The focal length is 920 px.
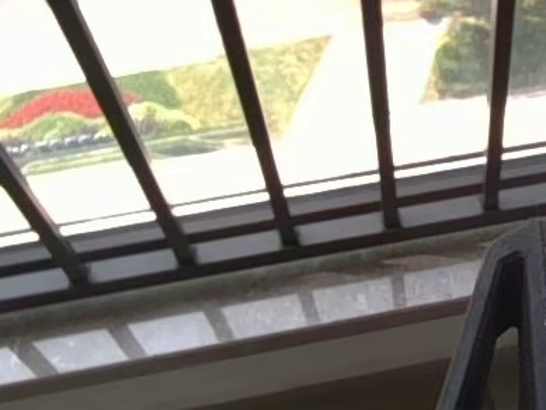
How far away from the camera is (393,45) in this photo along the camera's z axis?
3.586 feet

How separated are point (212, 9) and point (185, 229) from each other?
1.165ft

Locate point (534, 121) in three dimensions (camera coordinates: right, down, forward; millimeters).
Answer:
(360, -118, 1231)

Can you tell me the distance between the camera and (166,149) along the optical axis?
1.176 metres

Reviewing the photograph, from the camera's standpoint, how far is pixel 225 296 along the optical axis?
1269 millimetres

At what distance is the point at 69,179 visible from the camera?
1.192 m

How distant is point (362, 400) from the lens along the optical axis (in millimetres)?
1426

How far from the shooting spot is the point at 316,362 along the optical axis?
1310 millimetres

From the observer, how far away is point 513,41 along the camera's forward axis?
1.110m

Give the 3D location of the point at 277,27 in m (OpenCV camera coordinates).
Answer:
(0.010, -0.195, 1.050)

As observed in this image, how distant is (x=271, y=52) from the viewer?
1078 mm

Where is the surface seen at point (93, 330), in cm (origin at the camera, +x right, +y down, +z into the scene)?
(-23.1, 17.0, 127.6)

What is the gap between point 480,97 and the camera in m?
1.180
